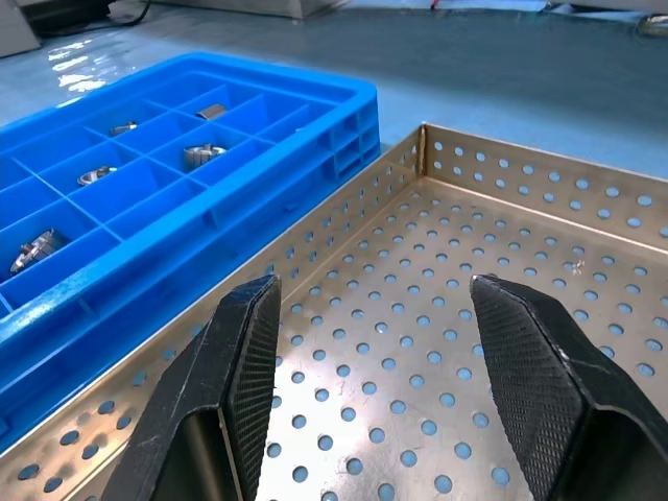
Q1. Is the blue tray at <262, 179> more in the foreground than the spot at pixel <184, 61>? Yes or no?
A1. yes

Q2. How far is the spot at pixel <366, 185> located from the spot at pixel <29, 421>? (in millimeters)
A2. 199 millimeters

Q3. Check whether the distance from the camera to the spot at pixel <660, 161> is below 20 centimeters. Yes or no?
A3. no

